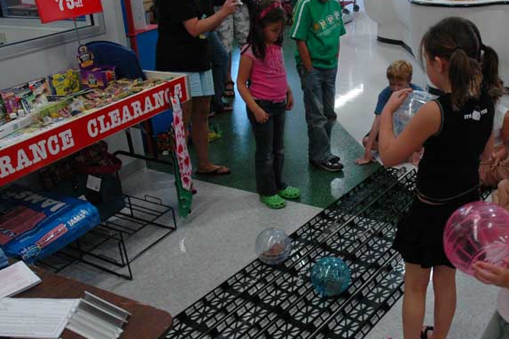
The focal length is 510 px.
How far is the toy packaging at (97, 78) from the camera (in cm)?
309.6
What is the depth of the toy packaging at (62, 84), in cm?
296.1
